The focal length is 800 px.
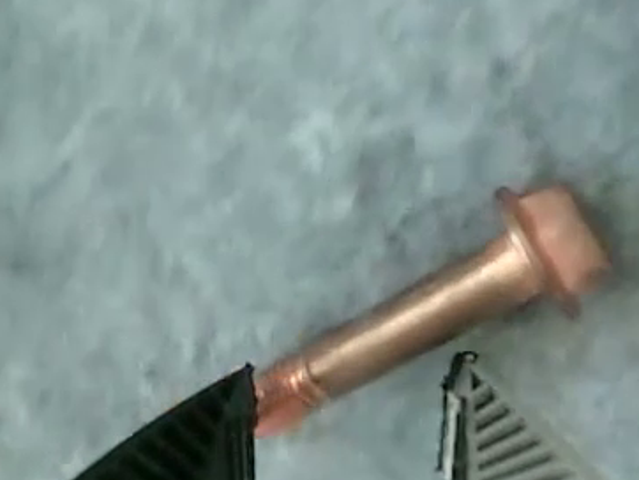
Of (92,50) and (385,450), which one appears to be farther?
(385,450)

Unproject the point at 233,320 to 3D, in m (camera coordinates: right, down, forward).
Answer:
(-0.014, 0.013, 0.127)

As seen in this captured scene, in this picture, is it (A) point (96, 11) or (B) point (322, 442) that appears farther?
(B) point (322, 442)

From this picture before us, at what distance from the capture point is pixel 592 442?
132 mm

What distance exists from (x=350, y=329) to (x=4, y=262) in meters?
0.056

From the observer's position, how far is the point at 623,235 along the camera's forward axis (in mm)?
118

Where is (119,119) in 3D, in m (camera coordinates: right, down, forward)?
(-0.029, -0.018, 0.116)

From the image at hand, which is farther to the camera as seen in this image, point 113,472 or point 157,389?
point 157,389

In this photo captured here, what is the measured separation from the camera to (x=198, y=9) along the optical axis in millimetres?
110

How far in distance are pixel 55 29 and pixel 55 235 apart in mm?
31

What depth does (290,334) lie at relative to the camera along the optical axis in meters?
0.127

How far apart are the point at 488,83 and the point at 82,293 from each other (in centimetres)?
7.0

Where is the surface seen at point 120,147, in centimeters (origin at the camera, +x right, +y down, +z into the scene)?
(-2.9, -1.4, 11.7)

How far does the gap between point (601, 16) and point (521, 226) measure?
2.9 cm

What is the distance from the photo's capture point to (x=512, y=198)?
0.378ft

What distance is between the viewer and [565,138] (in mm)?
114

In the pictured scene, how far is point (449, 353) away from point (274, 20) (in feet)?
0.189

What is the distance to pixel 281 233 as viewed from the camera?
0.121 metres

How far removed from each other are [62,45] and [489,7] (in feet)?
0.193

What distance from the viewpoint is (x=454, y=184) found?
0.117 m

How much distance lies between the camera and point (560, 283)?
0.373 feet
